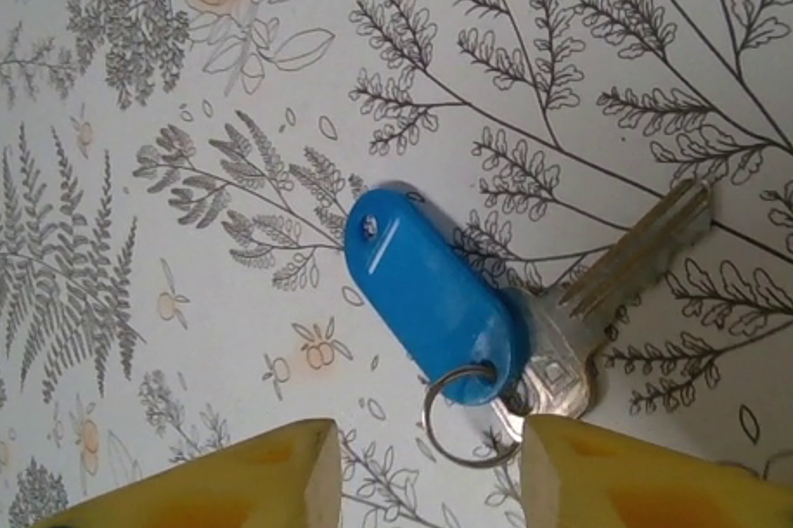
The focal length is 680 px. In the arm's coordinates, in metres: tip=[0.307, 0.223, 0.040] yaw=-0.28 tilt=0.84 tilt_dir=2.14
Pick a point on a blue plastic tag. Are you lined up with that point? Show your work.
Blue plastic tag: at (438, 307)
Where the gripper would land, going straight down: (536, 407)
Gap right in the picture ~ -0.016 m
Gap up in the picture ~ 0.017 m
Picture right, in the arm's axes = (cos(yaw), sin(yaw)) = (cos(-0.28), sin(-0.28)) = (0.961, -0.276)
Picture up, in the arm's axes = (-sin(yaw), cos(yaw)) = (0.276, 0.961)
Move = gap right * picture right + gap up * picture up = -0.016 * (0.961, -0.276) + 0.017 * (0.276, 0.961) = (-0.011, 0.021) m
Goal = tip + move = (0.307, 0.223) + (-0.011, 0.021) = (0.296, 0.244) m
Length of the move = sqrt((-0.011)**2 + 0.021**2) = 0.024 m
Lined up (within 0.02 m)? 0.024 >= 0.02, so no
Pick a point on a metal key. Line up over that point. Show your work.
Metal key: at (568, 319)
Where the gripper would land, going straight down: (536, 407)
Gap right in the picture ~ 0.006 m
Gap up in the picture ~ 0.015 m
Picture right, in the arm's axes = (cos(yaw), sin(yaw)) = (cos(-0.28), sin(-0.28)) = (0.961, -0.276)
Picture up, in the arm's axes = (-sin(yaw), cos(yaw)) = (0.276, 0.961)
Move = gap right * picture right + gap up * picture up = 0.006 * (0.961, -0.276) + 0.015 * (0.276, 0.961) = (0.010, 0.013) m
Goal = tip + move = (0.307, 0.223) + (0.010, 0.013) = (0.317, 0.236) m
Length of the move = sqrt(0.010**2 + 0.013**2) = 0.016 m
Lined up before the move (within 0.02 m)? 0.016 < 0.02, so yes
